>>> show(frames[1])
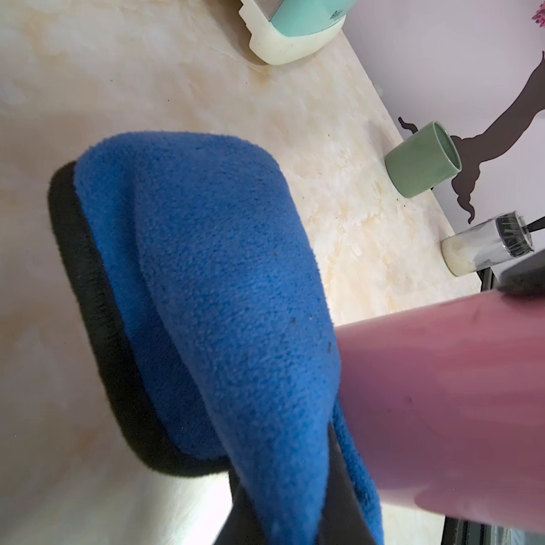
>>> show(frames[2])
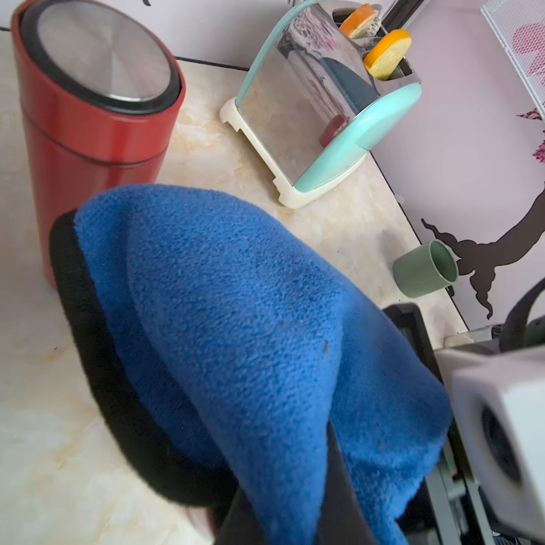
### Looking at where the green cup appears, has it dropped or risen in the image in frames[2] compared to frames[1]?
dropped

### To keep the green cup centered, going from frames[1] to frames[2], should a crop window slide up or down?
down

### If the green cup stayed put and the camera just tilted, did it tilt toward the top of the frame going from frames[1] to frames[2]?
yes

